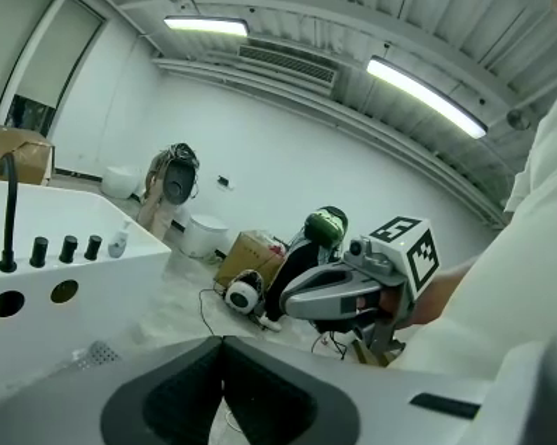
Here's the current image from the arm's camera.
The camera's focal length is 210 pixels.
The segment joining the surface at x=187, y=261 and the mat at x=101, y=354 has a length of 168 cm.
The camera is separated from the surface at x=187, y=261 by 232 cm.
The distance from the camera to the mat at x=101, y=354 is 67 cm.
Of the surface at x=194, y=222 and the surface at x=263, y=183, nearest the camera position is the surface at x=194, y=222.
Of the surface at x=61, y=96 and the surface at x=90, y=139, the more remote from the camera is the surface at x=90, y=139.
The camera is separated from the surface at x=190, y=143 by 317 cm.
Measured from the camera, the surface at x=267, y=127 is 303 cm away.
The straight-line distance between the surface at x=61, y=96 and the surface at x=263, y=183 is 336 cm.
